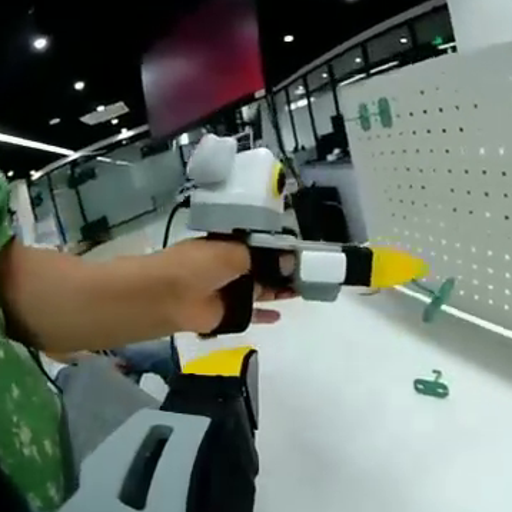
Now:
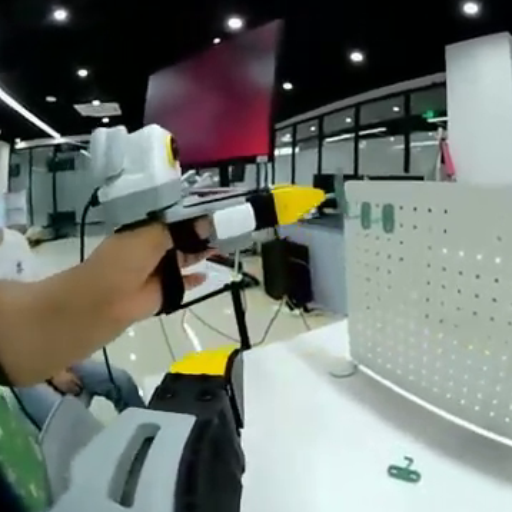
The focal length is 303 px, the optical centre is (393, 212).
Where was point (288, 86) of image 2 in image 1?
[289, 38]
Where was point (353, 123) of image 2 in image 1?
[363, 62]
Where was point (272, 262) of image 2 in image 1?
[305, 210]
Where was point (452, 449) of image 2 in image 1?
[483, 357]
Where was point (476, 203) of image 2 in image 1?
[464, 74]
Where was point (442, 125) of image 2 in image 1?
[452, 49]
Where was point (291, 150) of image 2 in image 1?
[306, 102]
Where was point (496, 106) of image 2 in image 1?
[502, 19]
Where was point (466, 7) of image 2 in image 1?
out of view
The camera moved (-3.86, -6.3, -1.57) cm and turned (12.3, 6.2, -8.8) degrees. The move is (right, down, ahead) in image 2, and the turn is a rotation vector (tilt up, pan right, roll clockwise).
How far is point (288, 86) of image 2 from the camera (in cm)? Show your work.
Match in image 1: (289, 38)
Lens distortion: too large to triangulate
Depth ≈ 452.4 cm
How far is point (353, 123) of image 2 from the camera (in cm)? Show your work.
Match in image 1: (363, 62)
Lens distortion: too large to triangulate
Depth ≈ 483.8 cm
